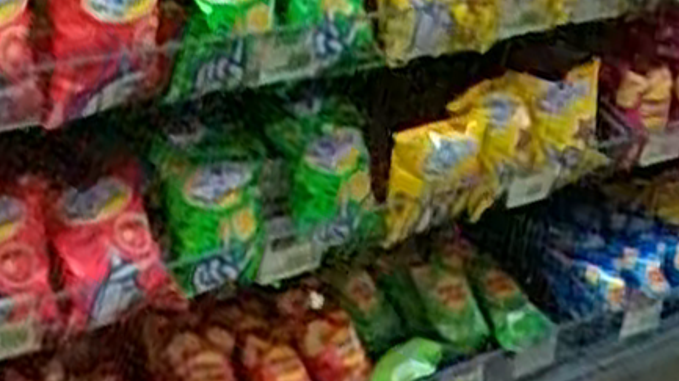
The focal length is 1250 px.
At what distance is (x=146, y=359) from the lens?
191.9 centimetres

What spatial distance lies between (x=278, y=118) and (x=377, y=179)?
0.175 metres

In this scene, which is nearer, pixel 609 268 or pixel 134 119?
pixel 134 119

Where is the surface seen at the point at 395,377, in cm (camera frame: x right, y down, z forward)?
(9.2, 30.4, 203.5)

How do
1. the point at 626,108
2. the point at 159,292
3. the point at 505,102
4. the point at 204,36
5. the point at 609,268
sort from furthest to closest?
the point at 609,268
the point at 626,108
the point at 505,102
the point at 159,292
the point at 204,36

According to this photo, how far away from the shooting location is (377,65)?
5.596ft

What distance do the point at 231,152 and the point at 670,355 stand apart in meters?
1.062

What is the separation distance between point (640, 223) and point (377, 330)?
553 mm

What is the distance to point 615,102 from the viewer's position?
6.681 ft

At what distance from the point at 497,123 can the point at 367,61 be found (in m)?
0.271

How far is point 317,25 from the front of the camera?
65.18 inches

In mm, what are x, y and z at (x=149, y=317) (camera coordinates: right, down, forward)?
(-298, 199, 1971)

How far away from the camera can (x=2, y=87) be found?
4.520 feet

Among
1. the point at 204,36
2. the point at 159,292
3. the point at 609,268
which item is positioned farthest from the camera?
the point at 609,268

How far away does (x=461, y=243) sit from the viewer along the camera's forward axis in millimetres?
2202

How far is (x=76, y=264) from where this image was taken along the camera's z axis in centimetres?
158.9

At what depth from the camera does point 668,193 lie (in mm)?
2503

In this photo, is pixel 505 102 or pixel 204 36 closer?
pixel 204 36

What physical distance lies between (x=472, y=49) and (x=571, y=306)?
66.3 centimetres

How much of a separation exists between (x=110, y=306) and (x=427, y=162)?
0.496 metres

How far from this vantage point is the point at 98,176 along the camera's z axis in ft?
5.345

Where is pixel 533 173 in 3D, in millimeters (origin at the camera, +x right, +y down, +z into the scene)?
(300, -27, 1917)

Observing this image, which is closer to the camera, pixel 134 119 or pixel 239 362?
pixel 134 119
